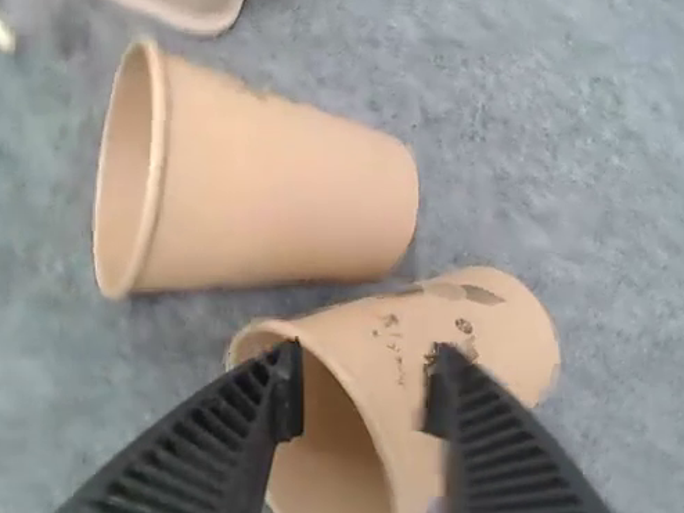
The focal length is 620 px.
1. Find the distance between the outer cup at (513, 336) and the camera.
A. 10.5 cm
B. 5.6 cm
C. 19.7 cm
C
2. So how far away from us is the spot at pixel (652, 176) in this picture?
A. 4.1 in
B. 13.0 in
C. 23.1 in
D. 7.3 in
B
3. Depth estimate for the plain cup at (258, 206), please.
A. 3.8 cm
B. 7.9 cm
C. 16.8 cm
C
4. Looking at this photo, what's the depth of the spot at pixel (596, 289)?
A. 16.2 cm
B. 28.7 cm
B
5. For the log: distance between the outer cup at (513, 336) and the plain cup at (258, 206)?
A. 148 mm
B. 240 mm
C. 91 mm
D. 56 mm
C
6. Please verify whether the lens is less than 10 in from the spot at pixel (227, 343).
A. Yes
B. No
A
